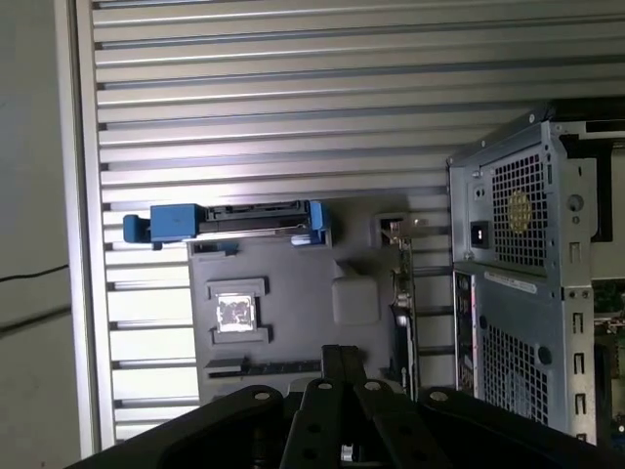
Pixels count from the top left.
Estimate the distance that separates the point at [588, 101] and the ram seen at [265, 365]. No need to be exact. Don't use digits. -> Thirty-two centimetres.
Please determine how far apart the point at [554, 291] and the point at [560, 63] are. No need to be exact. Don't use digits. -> Twenty-seven centimetres.
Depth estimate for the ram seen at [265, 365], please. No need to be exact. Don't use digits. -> Thirty-seven centimetres.
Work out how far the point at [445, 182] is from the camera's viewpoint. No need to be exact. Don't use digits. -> Thirty-eight centimetres.
